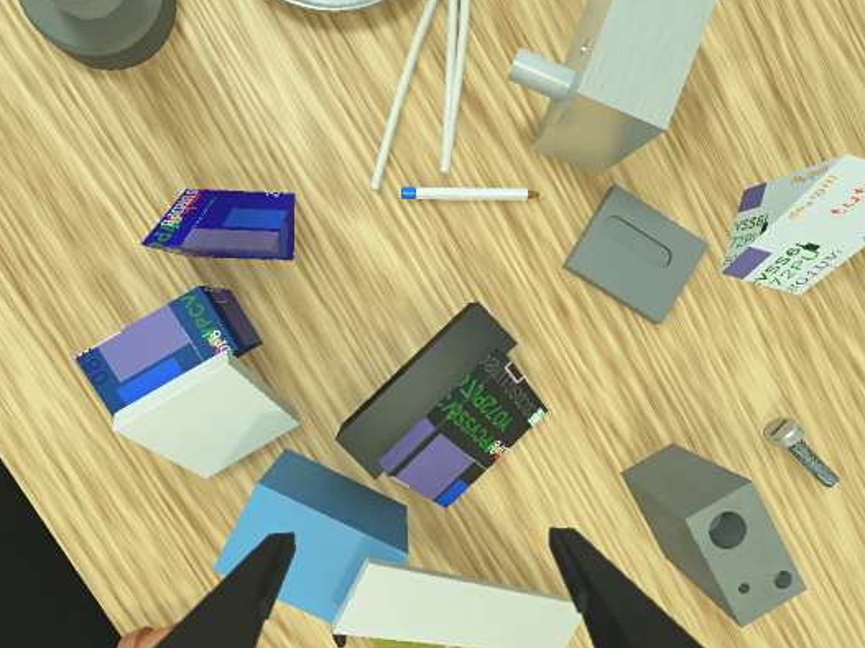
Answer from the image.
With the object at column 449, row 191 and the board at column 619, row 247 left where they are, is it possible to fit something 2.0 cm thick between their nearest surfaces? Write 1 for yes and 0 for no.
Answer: 1
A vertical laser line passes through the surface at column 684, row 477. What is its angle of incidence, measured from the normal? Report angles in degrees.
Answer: 90
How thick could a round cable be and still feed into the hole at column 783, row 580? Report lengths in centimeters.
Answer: 1.1
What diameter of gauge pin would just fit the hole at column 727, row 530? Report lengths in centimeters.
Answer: 2.3
